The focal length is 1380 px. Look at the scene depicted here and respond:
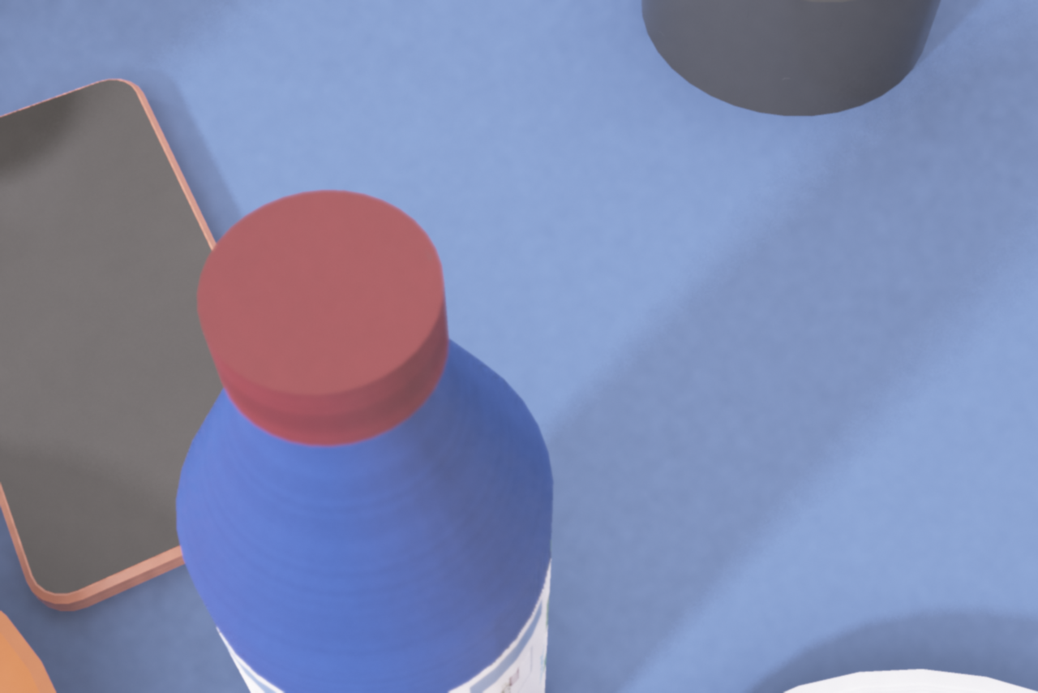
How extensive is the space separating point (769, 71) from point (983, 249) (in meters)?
0.081

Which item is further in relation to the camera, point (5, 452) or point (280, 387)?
point (5, 452)

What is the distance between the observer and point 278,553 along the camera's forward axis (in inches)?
7.50

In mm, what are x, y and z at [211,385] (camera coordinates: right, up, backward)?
(-82, -10, -367)

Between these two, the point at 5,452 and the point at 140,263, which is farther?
the point at 140,263

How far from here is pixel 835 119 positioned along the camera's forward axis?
0.426 m

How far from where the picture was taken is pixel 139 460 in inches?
14.01

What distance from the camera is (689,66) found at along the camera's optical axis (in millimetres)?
428

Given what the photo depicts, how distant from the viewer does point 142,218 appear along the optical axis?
0.396 meters

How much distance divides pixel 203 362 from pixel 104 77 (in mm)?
119

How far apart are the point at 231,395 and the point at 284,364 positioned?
13 mm

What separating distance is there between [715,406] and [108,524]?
0.161 meters

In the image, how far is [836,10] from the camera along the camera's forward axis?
38.8 cm

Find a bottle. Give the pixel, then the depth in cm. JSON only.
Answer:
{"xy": [360, 467], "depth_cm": 18.0}

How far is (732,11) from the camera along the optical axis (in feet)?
1.308

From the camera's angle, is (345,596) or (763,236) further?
(763,236)

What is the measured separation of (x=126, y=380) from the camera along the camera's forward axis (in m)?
0.368

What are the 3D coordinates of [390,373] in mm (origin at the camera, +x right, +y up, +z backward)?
(-15, -3, -162)
